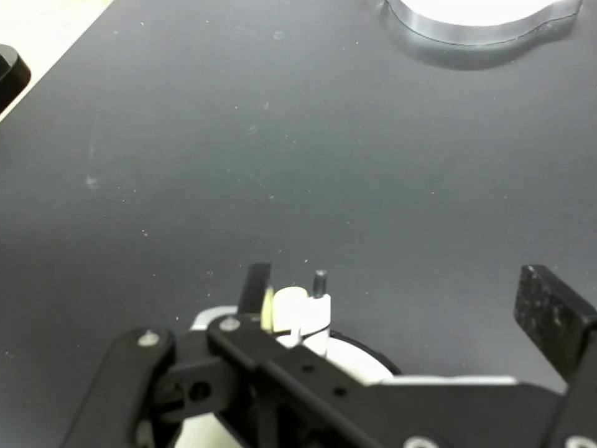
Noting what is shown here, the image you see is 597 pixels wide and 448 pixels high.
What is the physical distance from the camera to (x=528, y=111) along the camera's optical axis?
0.34 metres

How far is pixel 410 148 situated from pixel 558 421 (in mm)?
276

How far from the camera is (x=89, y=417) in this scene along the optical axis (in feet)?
0.28

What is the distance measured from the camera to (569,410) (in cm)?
7.5

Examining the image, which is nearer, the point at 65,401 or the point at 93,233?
the point at 65,401

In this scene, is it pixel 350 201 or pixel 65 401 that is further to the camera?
pixel 350 201

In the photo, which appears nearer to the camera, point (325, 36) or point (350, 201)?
point (350, 201)

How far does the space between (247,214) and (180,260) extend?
5.4cm

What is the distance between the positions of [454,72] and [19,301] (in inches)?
14.20

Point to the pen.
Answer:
(318,305)

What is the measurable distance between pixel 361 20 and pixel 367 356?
0.35 meters

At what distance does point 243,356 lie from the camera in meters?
0.10

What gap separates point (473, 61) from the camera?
1.227 feet

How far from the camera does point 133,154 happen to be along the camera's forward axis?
36.2 cm

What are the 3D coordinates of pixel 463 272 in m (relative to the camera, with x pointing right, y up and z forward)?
(0.101, -0.029, 0.276)

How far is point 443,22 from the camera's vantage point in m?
0.38

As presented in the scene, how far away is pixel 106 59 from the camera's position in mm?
431

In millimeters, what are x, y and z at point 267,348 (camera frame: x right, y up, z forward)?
(-7, -28, 101)
